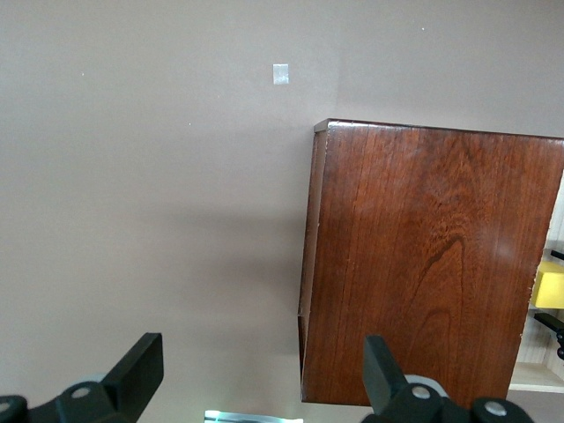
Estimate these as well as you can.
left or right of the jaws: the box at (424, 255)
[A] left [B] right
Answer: B
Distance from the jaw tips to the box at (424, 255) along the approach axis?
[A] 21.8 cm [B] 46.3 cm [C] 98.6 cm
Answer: A
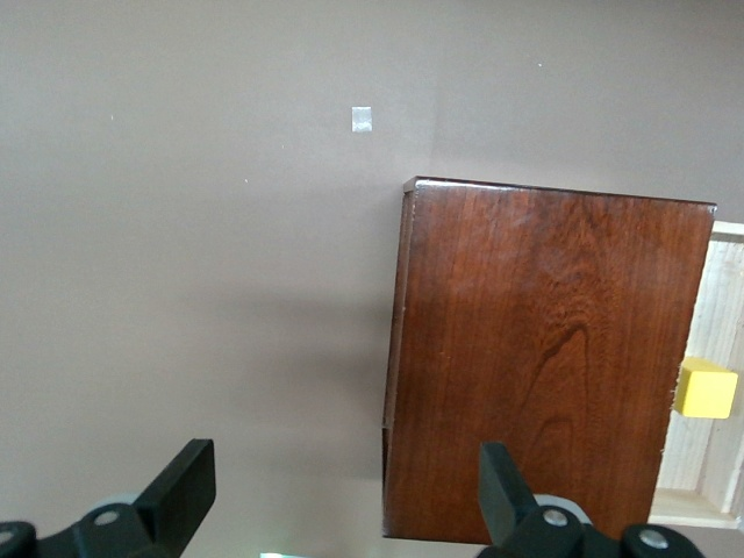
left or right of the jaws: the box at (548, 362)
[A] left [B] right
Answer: B
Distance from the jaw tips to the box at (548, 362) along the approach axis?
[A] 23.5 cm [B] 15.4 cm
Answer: A
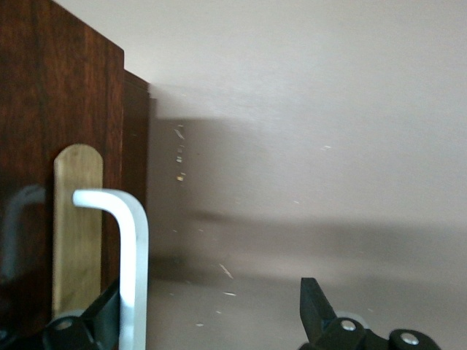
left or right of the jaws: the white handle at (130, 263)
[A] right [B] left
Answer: B
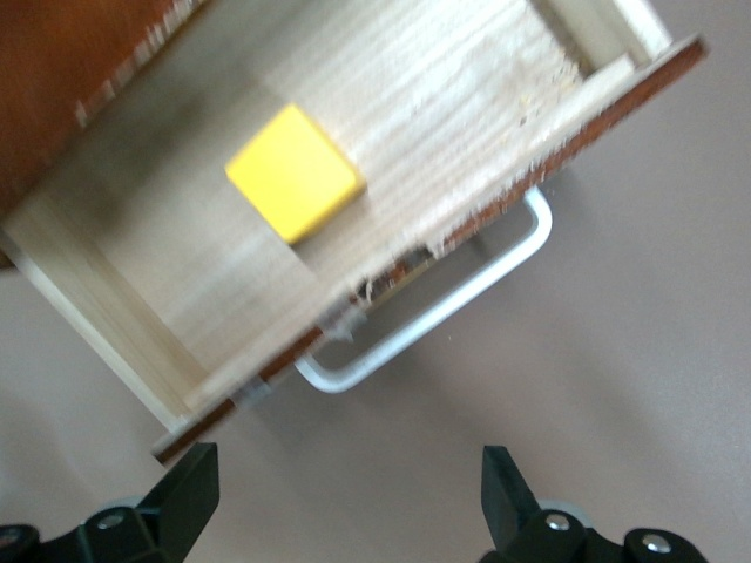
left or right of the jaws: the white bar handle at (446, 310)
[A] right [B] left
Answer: A
